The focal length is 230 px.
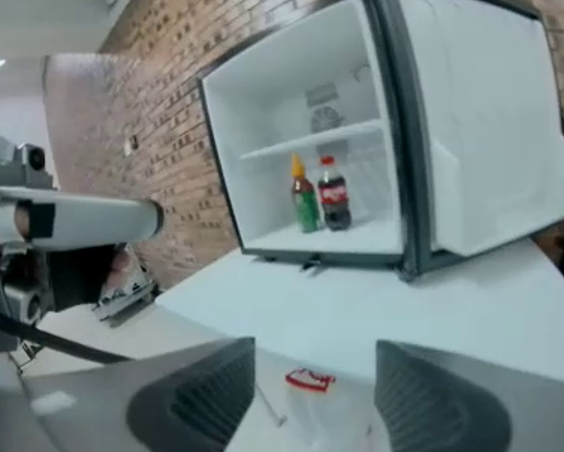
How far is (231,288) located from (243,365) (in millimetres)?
422

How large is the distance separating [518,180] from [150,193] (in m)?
1.969

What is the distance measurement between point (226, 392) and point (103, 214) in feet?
0.363

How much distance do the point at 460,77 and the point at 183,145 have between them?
4.223 feet

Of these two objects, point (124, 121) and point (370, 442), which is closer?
point (370, 442)

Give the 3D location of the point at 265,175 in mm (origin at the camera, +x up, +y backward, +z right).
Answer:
(139, -623, -47)

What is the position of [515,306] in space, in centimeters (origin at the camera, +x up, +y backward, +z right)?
(-10.8, -20.0, 31.4)

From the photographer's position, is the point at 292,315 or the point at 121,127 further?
the point at 121,127

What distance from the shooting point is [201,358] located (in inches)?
2.80

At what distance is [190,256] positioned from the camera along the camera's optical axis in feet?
5.209

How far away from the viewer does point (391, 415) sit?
71 millimetres

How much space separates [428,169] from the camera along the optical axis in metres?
0.252

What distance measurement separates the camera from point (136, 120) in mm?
1431

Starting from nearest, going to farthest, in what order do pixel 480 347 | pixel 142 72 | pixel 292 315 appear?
1. pixel 480 347
2. pixel 292 315
3. pixel 142 72

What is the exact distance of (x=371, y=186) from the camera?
0.536 metres

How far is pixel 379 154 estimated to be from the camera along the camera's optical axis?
0.500 metres

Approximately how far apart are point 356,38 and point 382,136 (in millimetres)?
225

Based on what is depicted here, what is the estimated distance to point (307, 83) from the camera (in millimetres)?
539

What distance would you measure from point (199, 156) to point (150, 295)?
1874 mm

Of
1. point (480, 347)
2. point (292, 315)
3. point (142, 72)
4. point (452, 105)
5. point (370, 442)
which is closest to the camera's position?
point (480, 347)

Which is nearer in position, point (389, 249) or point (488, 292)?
point (488, 292)

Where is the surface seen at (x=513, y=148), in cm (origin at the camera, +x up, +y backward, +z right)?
(13.0, -23.9, 36.1)

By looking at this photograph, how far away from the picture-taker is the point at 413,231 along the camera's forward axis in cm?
28.4
